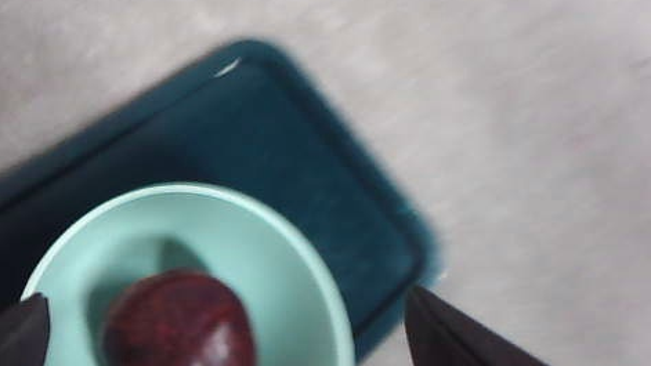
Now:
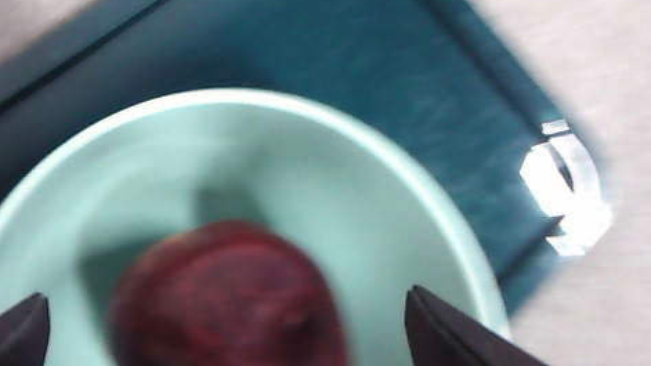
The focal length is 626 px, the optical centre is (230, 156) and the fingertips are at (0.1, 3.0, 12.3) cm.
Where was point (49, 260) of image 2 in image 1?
[64, 292]
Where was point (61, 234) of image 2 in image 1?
[73, 276]
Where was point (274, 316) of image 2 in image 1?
[209, 321]
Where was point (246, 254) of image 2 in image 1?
[193, 285]
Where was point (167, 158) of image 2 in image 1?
[143, 228]
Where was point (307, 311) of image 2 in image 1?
[230, 320]
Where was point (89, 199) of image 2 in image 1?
[91, 254]
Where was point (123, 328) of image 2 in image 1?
[114, 331]
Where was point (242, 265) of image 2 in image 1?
[190, 291]
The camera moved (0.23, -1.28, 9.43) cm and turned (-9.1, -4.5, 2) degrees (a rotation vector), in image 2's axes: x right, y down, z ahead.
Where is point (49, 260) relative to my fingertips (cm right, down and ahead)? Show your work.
In image 1: (64, 292)
Lens distortion: small
Corrected for the turn = (64, 292) rotated by (9.1, 4.5, -2) degrees = (122, 194)
Parallax in x = 122 - 49 = 73 px
Pixels from centre = 122 - 230 = -108 px
Depth = (focal length × move right - pixels from centre × move ahead) / parallax = (626 × 0.23 - (-108) × 9.43) / 73 = (143.98 - (-1018.44)) / 73 = 1162.42 / 73 = 15.9 cm
Right of the camera = (x - centre x) × depth / focal length = (49 - 230) × 15.9 / 626 = -4.6 cm
Down from the camera = (y - centre y) × depth / focal length = (260 - 156) × 15.9 / 626 = 2.6 cm
Offset = (right, down, depth) - fingertips = (-4.6, 2.6, 15.9) - (0.1, 3.0, 12.3) = (-4.7, -0.4, 3.6) cm
If I closed now, would that point be between the fingertips? no
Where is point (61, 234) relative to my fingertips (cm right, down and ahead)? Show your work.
In image 1: (73, 276)
Lens distortion: small
Corrected for the turn = (73, 276) rotated by (9.1, 4.5, -2) degrees = (129, 178)
Parallax in x = 129 - 61 = 68 px
Pixels from centre = 129 - 230 = -101 px
Depth = (focal length × move right - pixels from centre × move ahead) / parallax = (626 × 0.23 - (-101) × 9.43) / 68 = (143.98 - (-952.43)) / 68 = 1096.41 / 68 = 16.1 cm
Right of the camera = (x - centre x) × depth / focal length = (61 - 230) × 16.1 / 626 = -4.3 cm
Down from the camera = (y - centre y) × depth / focal length = (234 - 156) × 16.1 / 626 = 2.0 cm
Offset = (right, down, depth) - fingertips = (-4.3, 2.0, 16.1) - (0.1, 3.0, 12.3) = (-4.4, -1.0, 3.8) cm
If I closed now, would that point be between the fingertips? no
